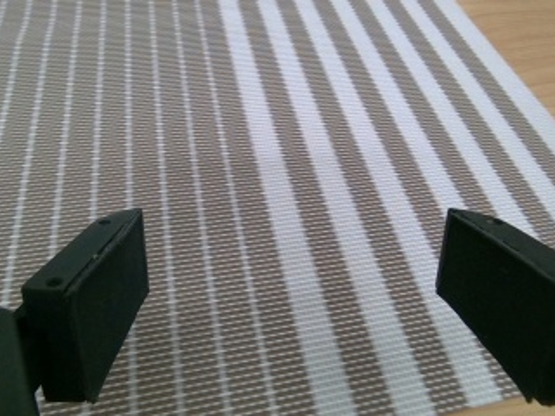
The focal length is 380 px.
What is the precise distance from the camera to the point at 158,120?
6.26 inches

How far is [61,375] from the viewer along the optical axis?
64mm

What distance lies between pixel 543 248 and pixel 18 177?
0.162 m

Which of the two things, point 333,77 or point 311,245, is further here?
point 333,77

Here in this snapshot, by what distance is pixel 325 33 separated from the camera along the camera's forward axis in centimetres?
20.7

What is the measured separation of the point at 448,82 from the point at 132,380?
0.638 feet

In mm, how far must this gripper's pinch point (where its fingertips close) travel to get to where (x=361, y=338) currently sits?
41

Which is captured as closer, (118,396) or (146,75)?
(118,396)

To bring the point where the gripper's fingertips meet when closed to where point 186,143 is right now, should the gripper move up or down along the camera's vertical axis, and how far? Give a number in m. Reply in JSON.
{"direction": "up", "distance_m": 0.034}

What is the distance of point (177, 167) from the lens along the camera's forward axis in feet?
0.483

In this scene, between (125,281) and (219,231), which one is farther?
(219,231)

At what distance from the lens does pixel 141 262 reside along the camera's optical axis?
0.091m

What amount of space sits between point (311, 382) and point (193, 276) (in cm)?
4.9

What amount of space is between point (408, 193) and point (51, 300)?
0.431 ft

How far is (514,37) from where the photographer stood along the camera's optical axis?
228mm

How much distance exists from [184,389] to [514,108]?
0.195 metres

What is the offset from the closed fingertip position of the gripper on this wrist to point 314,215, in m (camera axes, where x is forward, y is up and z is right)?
(0.029, 0.005, 0.009)

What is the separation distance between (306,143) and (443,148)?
62mm

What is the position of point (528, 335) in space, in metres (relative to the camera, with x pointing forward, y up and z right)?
(0.071, -0.023, 0.046)

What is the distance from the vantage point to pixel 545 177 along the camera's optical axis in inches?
6.59

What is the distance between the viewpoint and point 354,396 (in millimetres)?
110

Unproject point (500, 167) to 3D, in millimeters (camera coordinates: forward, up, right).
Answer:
(168, 18, 97)

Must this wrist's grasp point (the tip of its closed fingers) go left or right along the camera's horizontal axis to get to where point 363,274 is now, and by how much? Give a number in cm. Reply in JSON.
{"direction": "right", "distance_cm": 2.5}

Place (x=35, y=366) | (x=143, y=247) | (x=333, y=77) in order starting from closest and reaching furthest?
1. (x=35, y=366)
2. (x=143, y=247)
3. (x=333, y=77)

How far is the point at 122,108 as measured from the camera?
0.161 m

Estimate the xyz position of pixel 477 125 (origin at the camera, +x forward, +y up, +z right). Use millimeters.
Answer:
(181, 39, 94)

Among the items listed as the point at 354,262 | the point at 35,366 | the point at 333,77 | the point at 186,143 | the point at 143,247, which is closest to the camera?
the point at 35,366
